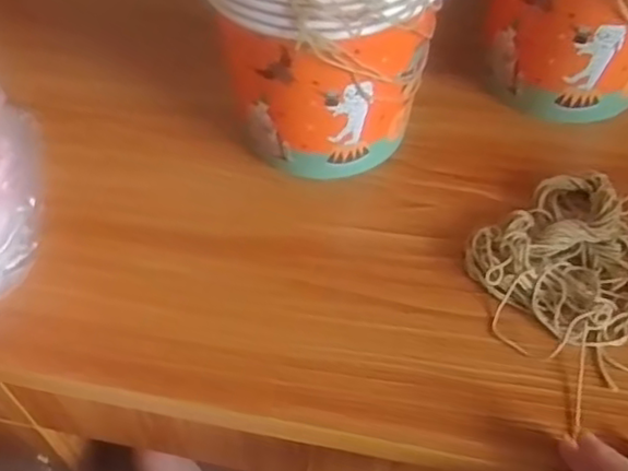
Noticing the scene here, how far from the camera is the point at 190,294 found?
0.473 meters

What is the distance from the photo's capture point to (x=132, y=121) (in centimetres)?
59.2

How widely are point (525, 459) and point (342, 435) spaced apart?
106 millimetres

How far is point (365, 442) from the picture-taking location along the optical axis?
0.398 m

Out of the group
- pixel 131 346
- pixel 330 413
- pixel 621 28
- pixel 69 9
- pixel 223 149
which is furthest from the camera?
pixel 69 9

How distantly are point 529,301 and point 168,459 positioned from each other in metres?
0.363

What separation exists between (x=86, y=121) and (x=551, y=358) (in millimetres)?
404

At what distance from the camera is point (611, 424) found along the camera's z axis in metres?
0.400

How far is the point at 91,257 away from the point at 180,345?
0.100 m

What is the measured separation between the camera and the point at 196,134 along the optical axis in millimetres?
587

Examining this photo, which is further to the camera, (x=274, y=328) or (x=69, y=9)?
(x=69, y=9)

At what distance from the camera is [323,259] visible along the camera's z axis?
48.7cm

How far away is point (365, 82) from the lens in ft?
1.530

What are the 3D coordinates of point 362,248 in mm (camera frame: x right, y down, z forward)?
(33, 11, 493)

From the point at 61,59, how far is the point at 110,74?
4.7cm

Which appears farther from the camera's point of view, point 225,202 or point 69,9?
point 69,9

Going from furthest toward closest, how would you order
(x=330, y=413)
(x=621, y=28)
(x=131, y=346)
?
(x=621, y=28) → (x=131, y=346) → (x=330, y=413)

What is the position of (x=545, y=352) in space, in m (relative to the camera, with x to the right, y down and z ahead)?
(0.145, 0.074, 0.433)

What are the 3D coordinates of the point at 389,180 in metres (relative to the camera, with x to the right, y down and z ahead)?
(0.058, -0.040, 0.549)

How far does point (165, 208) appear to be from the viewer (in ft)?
1.710

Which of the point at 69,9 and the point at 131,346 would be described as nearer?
the point at 131,346

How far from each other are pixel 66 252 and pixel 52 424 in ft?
0.605

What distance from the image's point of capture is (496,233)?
483 millimetres
